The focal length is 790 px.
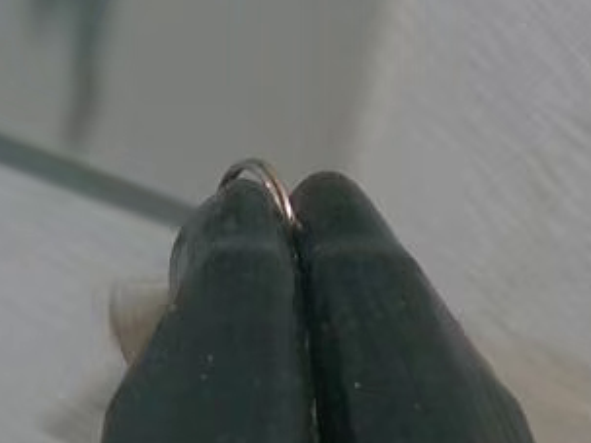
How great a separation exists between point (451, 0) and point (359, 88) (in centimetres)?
2.9

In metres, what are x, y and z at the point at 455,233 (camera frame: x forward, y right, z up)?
(0.195, 0.038, -0.003)

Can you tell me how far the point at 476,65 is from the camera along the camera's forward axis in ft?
0.589

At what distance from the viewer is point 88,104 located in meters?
0.218

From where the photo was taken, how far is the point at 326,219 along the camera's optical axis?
86mm

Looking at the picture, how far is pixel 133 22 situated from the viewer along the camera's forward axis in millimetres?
203

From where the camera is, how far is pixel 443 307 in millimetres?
75

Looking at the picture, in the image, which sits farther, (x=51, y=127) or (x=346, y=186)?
(x=51, y=127)

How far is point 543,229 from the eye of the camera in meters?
0.187

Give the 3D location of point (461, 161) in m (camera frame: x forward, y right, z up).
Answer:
(0.188, 0.038, 0.014)

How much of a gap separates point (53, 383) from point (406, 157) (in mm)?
146

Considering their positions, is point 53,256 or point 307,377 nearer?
point 307,377

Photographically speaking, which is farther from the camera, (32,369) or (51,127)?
(32,369)

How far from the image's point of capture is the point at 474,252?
0.195 metres

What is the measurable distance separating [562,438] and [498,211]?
0.059 m

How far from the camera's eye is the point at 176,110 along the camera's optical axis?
0.207 m

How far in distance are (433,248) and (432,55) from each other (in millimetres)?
47

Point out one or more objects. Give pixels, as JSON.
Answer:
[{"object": "small silver key ring", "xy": [260, 174]}]
